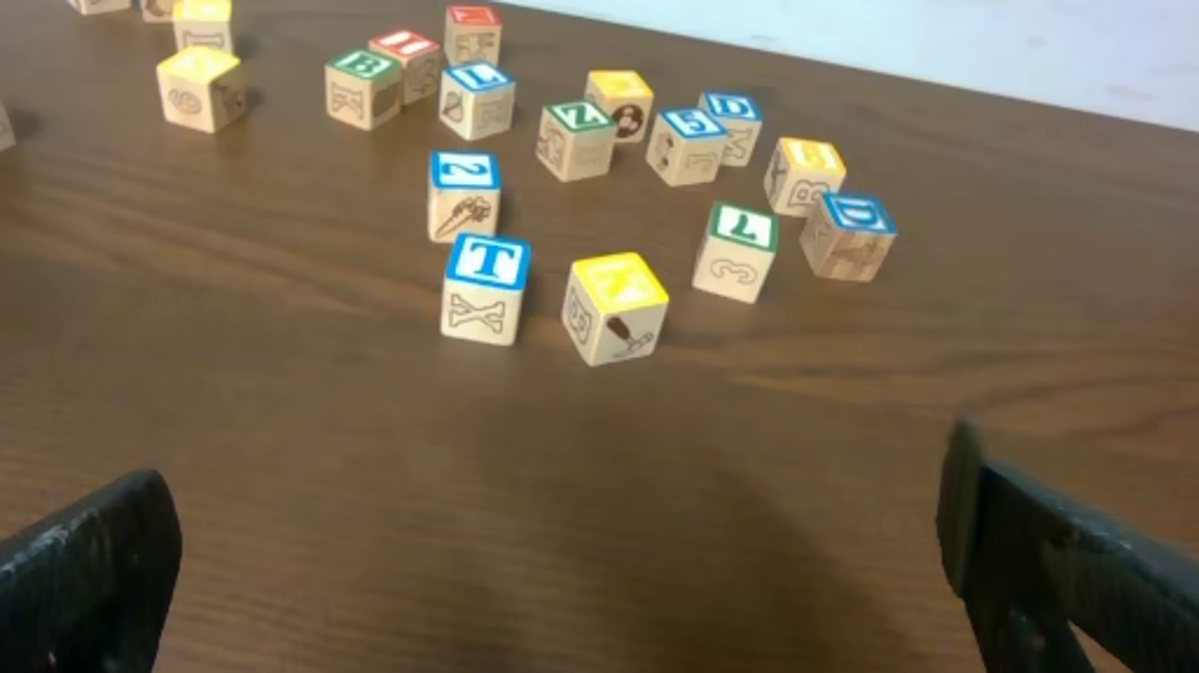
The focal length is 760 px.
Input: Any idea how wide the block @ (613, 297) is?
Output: Somewhere near 4.2 centimeters.
